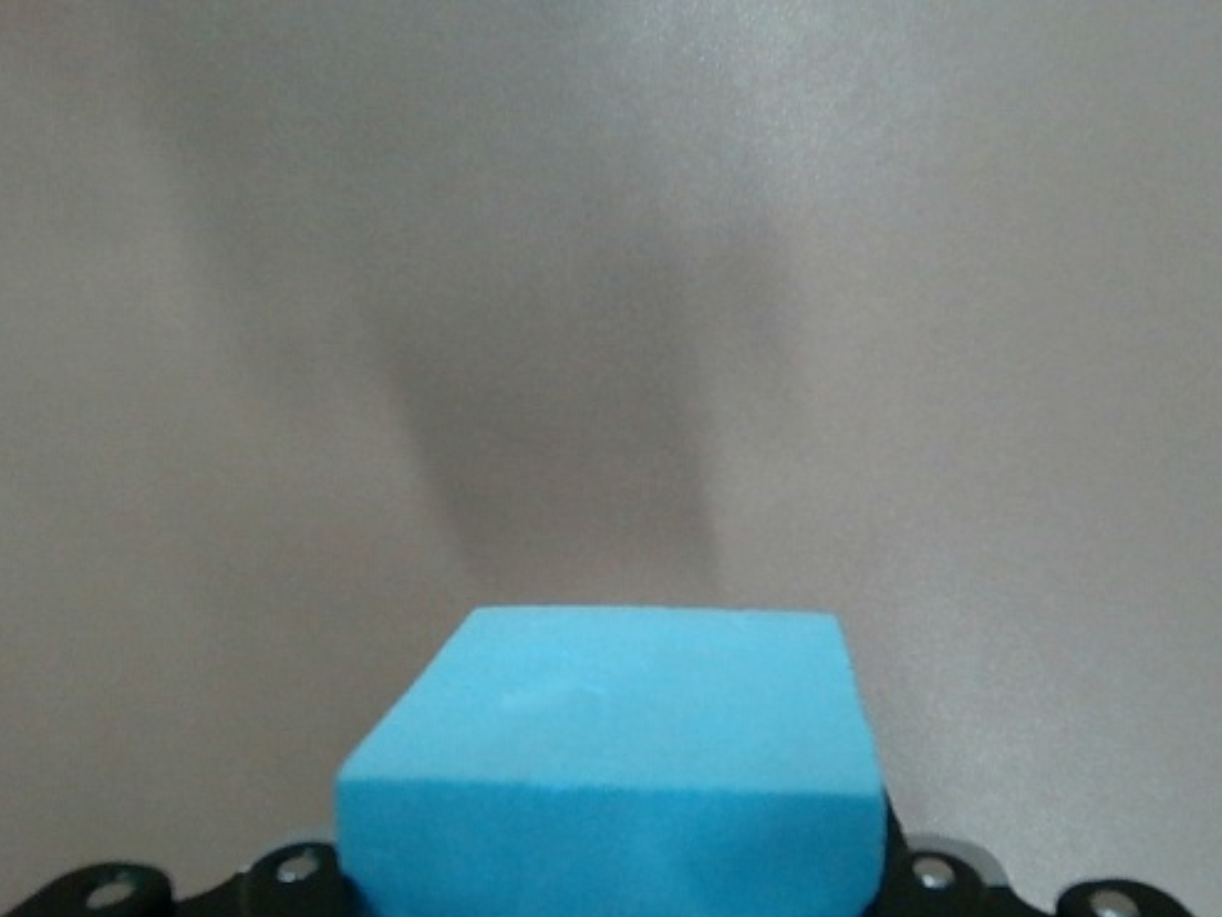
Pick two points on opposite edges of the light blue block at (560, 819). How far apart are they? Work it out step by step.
Real size ≈ 6.1 cm
Edges: (338, 819), (883, 819)
Size in the image = 883 - 338 = 545 px
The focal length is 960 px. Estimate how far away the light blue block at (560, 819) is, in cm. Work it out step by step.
Depth = focal length · real size / size in the image = 960 · 6.1 / 545 = 10.7 cm
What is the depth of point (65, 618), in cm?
26.1
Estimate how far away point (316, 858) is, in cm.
11.5
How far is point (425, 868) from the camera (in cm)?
10.7
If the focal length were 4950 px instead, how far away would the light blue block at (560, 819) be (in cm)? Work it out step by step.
Depth = focal length · real size / size in the image = 4950 · 6.1 / 545 = 55.4 cm
